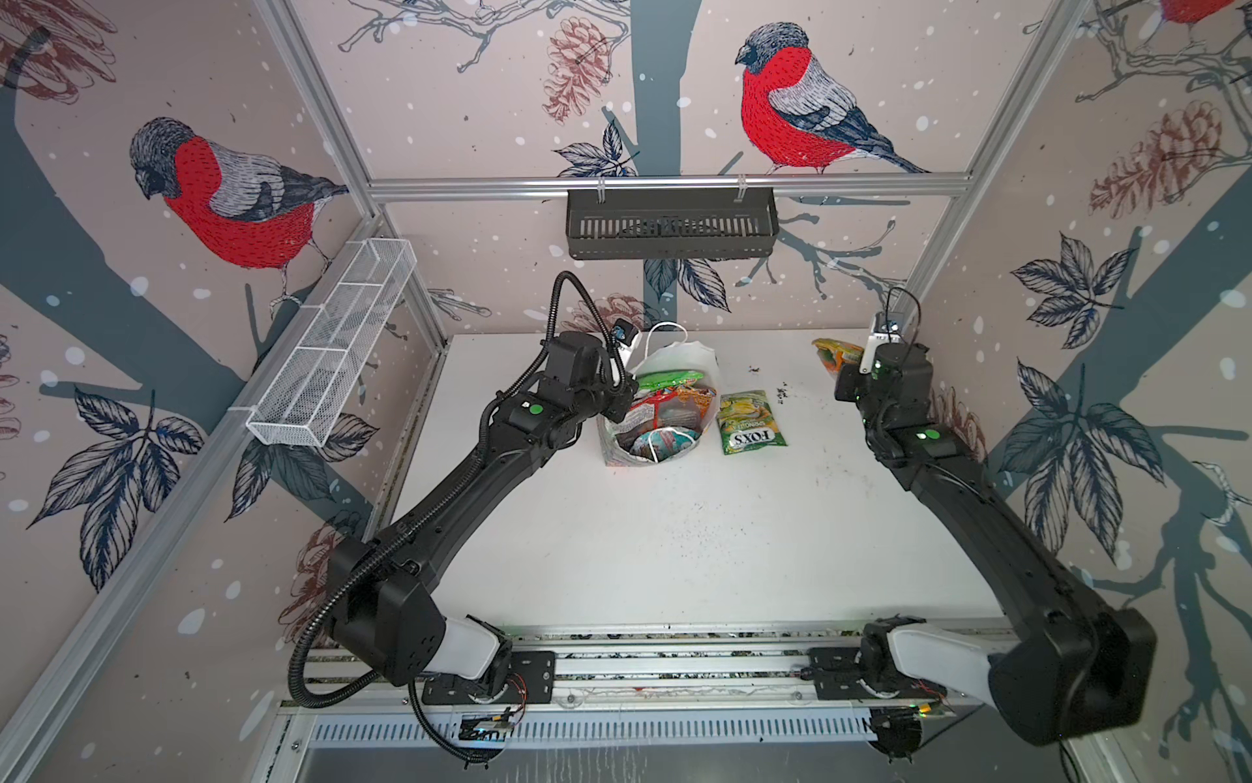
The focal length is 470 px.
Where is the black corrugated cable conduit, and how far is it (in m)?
(543, 349), 0.600 m
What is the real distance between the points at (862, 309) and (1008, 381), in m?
0.436
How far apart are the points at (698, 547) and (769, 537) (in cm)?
13.8
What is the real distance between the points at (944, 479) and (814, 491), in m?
0.464
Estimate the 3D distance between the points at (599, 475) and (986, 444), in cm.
76.9
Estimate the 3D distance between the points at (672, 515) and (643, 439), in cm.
16.4
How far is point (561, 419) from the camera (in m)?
0.569
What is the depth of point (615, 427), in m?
0.876
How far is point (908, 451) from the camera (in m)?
0.547
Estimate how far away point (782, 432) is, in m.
1.038
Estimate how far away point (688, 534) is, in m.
0.903
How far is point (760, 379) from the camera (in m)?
1.151
